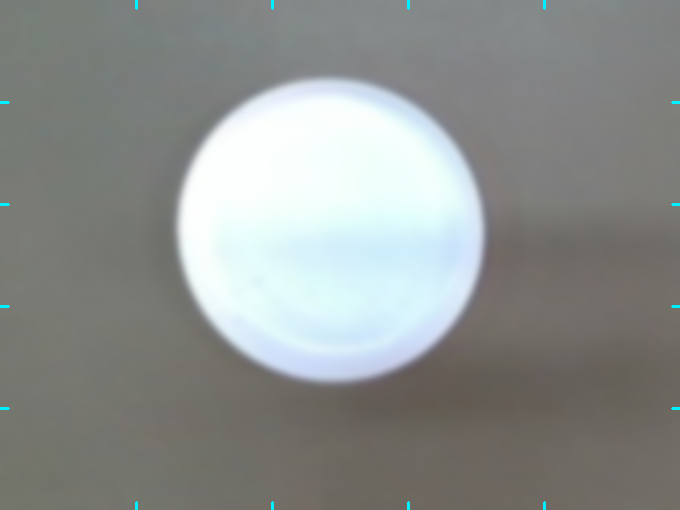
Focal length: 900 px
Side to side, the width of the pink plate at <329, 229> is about 7 inches.
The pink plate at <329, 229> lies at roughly 22 inches from the camera.
